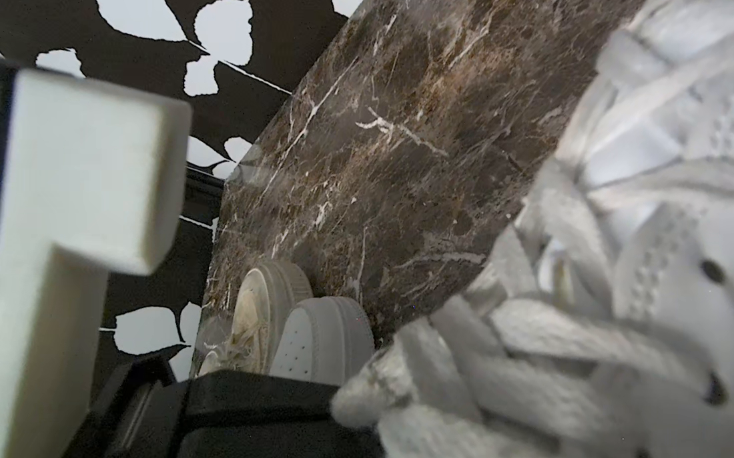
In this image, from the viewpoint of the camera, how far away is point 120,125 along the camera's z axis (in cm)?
7.9

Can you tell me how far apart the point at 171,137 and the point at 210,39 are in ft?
2.019

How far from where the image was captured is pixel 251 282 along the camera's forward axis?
0.442 meters

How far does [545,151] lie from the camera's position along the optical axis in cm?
23.9

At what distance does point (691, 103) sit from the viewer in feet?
0.206

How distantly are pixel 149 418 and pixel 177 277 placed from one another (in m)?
0.770

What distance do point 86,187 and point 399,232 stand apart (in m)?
0.275

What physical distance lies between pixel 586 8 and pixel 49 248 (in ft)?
0.869

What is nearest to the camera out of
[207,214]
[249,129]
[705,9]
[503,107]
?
[705,9]

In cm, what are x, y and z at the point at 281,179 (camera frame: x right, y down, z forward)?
(-10.5, -5.9, 61.4)

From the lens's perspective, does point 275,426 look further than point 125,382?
No

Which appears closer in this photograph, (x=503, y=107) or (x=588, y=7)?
(x=588, y=7)

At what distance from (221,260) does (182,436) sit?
2.224 ft

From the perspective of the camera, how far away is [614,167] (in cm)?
7.0

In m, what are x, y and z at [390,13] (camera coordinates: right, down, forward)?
(0.027, -0.205, 0.465)

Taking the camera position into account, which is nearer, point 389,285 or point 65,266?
point 65,266

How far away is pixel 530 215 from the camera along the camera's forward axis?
3.12 inches

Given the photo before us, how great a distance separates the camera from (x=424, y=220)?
321 millimetres

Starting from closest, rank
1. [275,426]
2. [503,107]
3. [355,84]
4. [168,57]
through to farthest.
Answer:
1. [275,426]
2. [503,107]
3. [355,84]
4. [168,57]

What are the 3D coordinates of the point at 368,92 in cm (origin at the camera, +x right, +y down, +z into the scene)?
(0.5, -12.7, 45.8)

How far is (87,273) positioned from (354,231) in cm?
31.6

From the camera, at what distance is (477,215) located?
274 mm

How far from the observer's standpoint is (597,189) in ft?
0.232
